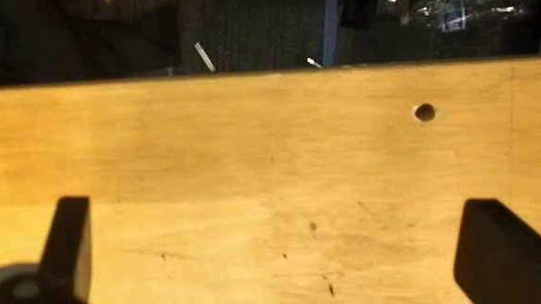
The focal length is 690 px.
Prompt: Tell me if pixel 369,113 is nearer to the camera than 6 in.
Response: No.

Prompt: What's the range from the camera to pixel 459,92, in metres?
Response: That's 0.357 m.

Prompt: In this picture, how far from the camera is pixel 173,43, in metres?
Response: It's 1.310 m away.

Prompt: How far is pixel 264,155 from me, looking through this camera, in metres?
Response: The depth is 0.363 m.

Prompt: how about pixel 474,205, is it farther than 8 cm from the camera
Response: Yes.

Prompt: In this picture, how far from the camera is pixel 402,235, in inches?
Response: Estimated at 14.7 in.

